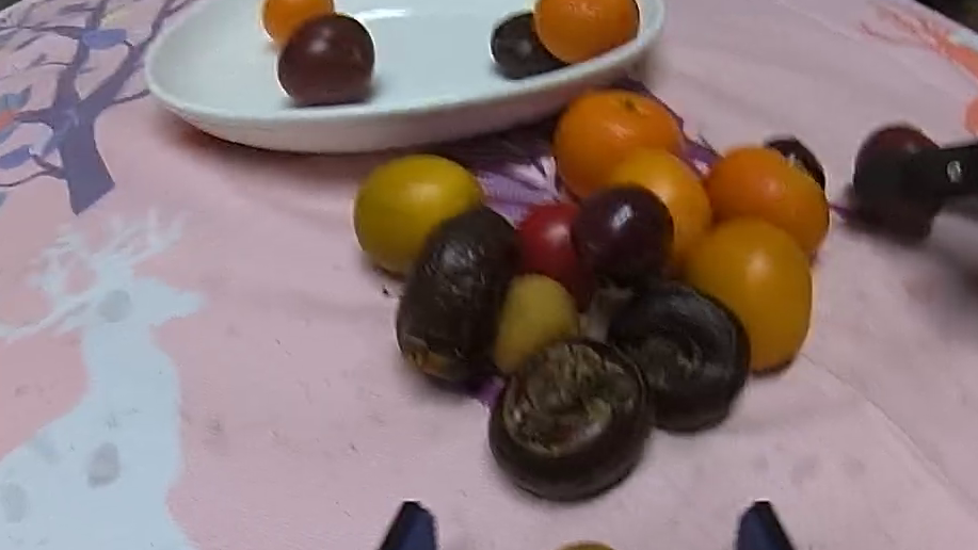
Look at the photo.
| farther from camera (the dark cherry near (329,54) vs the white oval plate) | The white oval plate |
